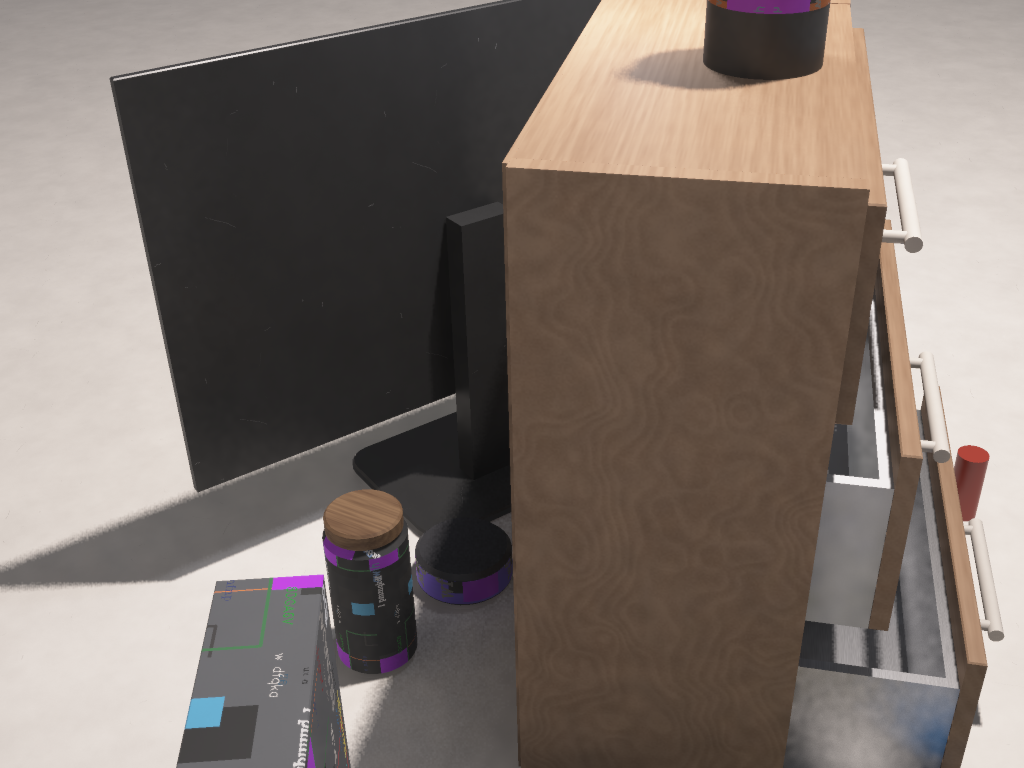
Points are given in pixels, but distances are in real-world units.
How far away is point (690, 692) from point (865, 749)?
133 millimetres

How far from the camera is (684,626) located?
0.740 metres

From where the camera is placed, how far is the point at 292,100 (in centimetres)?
88.4

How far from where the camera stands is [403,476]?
114.6 cm

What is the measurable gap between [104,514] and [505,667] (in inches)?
17.33

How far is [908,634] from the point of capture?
0.920 metres

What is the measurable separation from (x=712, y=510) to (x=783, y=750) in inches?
8.00

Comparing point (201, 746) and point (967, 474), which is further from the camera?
point (967, 474)

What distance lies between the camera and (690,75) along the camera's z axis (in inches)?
28.68

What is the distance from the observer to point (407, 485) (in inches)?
44.62

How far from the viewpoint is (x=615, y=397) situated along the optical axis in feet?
2.169

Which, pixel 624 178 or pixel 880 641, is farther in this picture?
pixel 880 641

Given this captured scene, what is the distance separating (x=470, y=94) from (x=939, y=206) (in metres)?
0.979

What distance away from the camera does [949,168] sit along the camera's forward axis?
1.823 m

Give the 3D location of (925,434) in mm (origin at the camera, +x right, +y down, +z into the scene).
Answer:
(350, 43, 984)

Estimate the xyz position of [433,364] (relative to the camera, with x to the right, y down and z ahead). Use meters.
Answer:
(-0.073, -0.018, 1.080)

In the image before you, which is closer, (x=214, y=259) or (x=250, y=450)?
(x=214, y=259)
